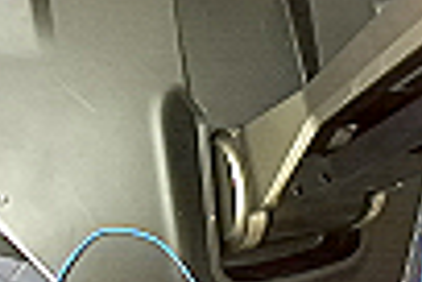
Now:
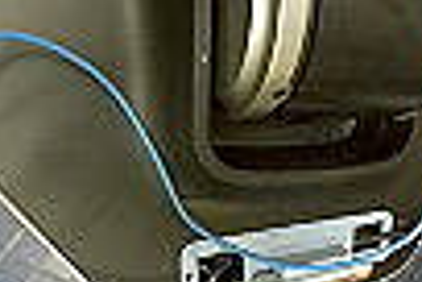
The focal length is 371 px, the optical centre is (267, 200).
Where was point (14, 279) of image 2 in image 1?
out of view
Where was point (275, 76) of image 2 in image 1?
[254, 224]
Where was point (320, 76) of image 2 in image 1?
[282, 219]
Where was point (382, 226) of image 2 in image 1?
out of view
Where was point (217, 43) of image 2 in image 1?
[219, 209]
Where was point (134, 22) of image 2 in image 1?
[168, 203]
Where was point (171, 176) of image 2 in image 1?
out of view
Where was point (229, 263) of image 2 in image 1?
out of view
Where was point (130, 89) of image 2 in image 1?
[168, 242]
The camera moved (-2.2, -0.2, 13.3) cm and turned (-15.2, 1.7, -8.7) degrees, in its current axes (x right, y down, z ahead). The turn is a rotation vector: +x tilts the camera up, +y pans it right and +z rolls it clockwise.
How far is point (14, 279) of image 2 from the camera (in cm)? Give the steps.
In image 1: out of view, so can't triangulate
Depth ~ 52.3 cm
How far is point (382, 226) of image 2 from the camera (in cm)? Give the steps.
In image 1: out of view, so can't triangulate
Depth ~ 36.7 cm
